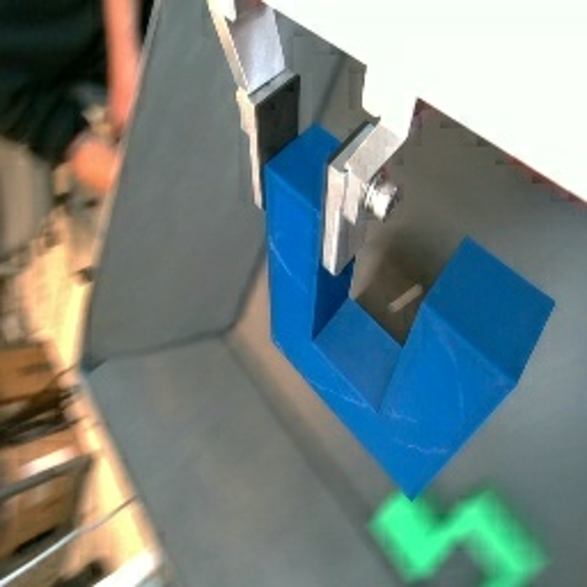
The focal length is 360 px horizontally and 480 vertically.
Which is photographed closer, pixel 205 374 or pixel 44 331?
pixel 205 374

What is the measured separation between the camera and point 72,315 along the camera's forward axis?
207.8 cm

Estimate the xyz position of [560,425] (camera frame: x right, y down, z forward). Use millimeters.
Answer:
(251, 91, 325)

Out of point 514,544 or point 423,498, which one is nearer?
point 514,544

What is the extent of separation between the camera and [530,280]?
33.5 cm

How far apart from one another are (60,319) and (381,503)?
2.287 metres

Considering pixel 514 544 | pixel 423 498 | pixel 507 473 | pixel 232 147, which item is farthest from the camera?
pixel 232 147

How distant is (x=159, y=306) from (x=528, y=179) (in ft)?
1.547

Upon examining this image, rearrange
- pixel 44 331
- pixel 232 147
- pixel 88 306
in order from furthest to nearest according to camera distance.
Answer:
pixel 44 331 → pixel 88 306 → pixel 232 147

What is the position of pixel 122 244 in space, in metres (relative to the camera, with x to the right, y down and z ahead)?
(-0.229, -0.051, 0.495)

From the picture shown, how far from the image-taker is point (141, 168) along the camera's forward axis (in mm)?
464

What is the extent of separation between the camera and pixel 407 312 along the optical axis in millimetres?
397

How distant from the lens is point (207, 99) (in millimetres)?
442

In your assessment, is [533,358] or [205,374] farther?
[205,374]

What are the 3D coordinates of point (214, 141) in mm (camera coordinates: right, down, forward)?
(-93, -147, 458)

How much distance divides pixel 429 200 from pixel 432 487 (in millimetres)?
236

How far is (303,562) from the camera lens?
1.376 feet

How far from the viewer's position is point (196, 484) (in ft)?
1.525

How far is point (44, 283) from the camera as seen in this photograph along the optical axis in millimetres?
2283

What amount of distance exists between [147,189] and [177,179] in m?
0.041

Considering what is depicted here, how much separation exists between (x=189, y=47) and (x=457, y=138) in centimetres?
31.4

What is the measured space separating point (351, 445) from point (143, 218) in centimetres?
35.6

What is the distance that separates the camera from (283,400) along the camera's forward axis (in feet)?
1.661
